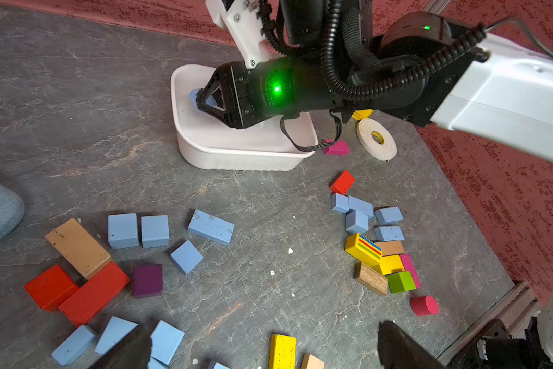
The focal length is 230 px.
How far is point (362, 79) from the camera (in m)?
0.19
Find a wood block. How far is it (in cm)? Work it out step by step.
Location: (69, 238)
Endpoints: (58, 227), (100, 269)
Apparent size = √((100 − 58)² + (269 − 227)²) = 59 px
True size ≈ 6.2 cm
Depth = focal length × true size ÷ apparent size = 230 × 6.2 ÷ 59 = 24.2 cm
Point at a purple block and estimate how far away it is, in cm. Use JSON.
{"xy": [147, 279], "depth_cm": 25.8}
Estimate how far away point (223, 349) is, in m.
0.28
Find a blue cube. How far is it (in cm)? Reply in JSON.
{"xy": [154, 224], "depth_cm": 28.5}
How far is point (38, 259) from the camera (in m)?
0.25
